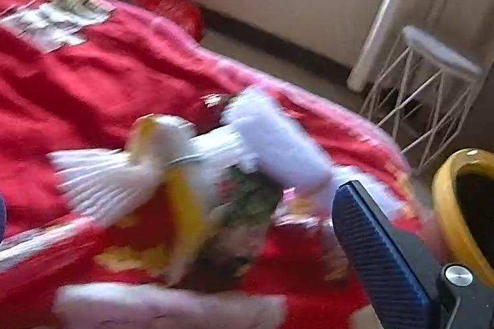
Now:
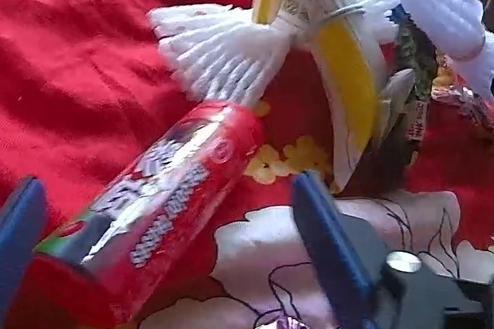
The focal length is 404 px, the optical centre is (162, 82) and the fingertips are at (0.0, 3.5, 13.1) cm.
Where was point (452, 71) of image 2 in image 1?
[308, 203]
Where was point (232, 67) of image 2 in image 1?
[103, 193]
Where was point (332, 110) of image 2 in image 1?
[174, 228]
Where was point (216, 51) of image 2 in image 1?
[93, 182]
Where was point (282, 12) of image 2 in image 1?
[147, 158]
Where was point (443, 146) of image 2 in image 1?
[283, 261]
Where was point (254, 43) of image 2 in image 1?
[124, 179]
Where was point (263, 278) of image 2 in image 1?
[92, 326]
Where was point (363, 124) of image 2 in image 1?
[188, 241]
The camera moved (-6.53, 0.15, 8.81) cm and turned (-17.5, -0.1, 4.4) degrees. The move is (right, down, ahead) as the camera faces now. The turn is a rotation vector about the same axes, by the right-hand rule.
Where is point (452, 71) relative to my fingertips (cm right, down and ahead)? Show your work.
In image 1: (308, 203)
Lens distortion: too large to triangulate
Depth by eye ≈ 20.7 cm
Right of the camera ≈ 18.3 cm
Down from the camera ≈ -0.7 cm
Offset = (right, down, depth) - fingertips = (18.3, -0.7, 20.7) - (0.0, 3.5, 13.1) = (18.3, -4.2, 7.6) cm
Would the fingertips close on that exact spot? no
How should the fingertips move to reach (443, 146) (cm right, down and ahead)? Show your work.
In image 1: (283, 261)
Lens distortion: too large to triangulate
Depth by eye ≈ 18.7 cm
Right of the camera ≈ 16.0 cm
Down from the camera ≈ 3.6 cm
Offset = (right, down, depth) - fingertips = (16.0, 3.6, 18.7) - (0.0, 3.5, 13.1) = (16.0, 0.1, 5.6) cm
Would the fingertips close on that exact spot? no
